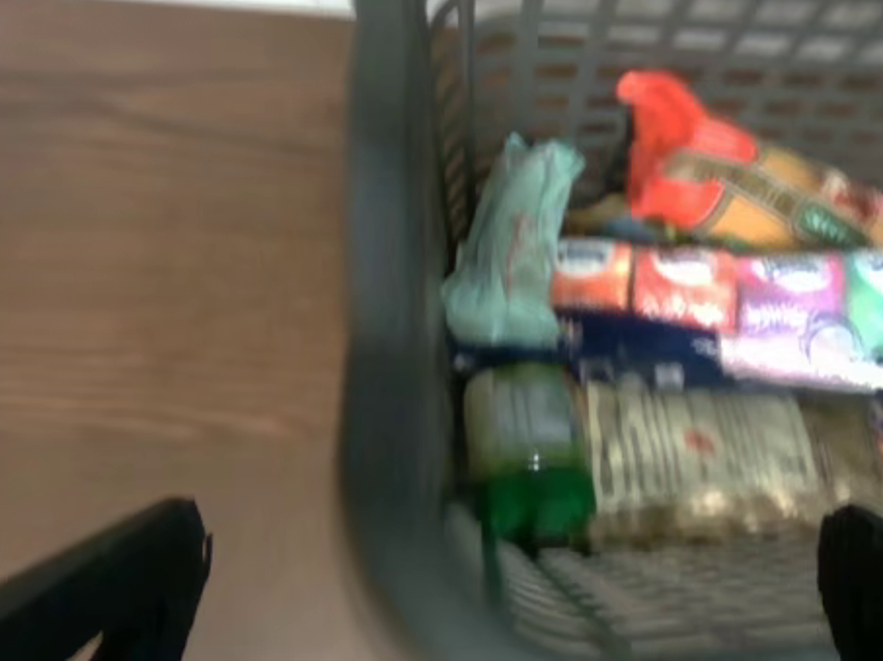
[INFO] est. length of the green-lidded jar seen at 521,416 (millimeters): 93
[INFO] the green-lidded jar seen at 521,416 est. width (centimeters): 6.2
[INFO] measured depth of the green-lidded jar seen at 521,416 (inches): 13.2
